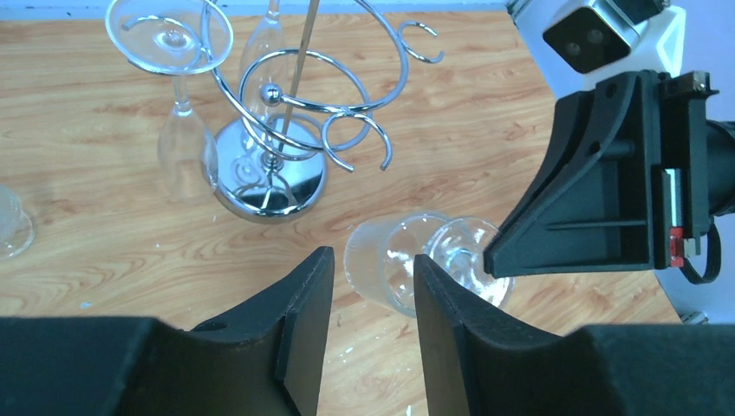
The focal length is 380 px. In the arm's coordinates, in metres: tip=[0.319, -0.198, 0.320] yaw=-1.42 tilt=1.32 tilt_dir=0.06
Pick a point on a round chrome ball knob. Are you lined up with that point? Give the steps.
Round chrome ball knob: at (271, 91)
Where the gripper would land, going straight down: (279, 335)
Offset right in the picture: about -0.049 m
Offset up in the picture: about 0.109 m
Picture right, in the arm's axes = (cos(yaw), sin(yaw)) = (cos(-1.42), sin(-1.42)) = (0.150, -0.989)
Picture up, in the arm's axes = (-sin(yaw), cos(yaw)) = (0.989, 0.150)
Move = offset right * picture right + offset up * picture up = -0.049 * (0.150, -0.989) + 0.109 * (0.989, 0.150) = (0.100, 0.065) m
Target = tip + move = (0.319, -0.198) + (0.100, 0.065) = (0.419, -0.133) m
Length of the move = sqrt(0.100^2 + 0.065^2) = 0.119 m
Lined up (within 0.02 m)? 0.119 >= 0.02, so no
